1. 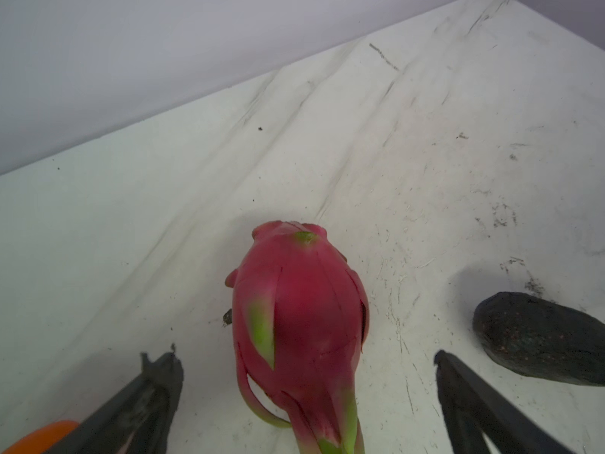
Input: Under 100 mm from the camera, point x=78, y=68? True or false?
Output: false
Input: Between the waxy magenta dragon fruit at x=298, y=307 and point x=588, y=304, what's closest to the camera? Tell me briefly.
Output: the waxy magenta dragon fruit at x=298, y=307
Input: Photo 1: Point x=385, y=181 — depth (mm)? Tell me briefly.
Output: Around 270 mm.
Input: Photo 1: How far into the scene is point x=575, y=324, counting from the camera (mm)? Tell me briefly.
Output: 162 mm from the camera.
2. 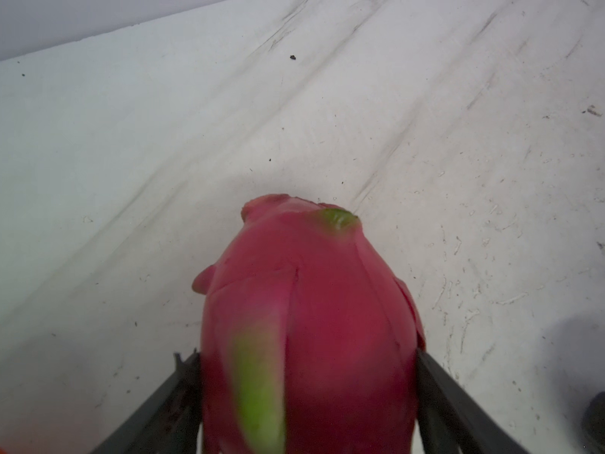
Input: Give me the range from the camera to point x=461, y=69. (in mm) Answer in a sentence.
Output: I'd say 206 mm.
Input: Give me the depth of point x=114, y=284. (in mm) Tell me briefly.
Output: Estimated at 167 mm.
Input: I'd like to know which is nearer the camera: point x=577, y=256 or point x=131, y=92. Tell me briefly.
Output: Should be point x=577, y=256.
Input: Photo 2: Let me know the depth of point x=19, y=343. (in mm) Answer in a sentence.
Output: That's 160 mm.
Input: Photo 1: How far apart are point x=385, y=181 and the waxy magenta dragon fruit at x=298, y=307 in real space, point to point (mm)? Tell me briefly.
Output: Best guess: 179 mm.
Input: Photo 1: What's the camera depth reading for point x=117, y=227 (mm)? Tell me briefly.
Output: Roughly 265 mm.
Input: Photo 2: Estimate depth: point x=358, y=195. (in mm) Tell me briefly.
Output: Approximately 176 mm.
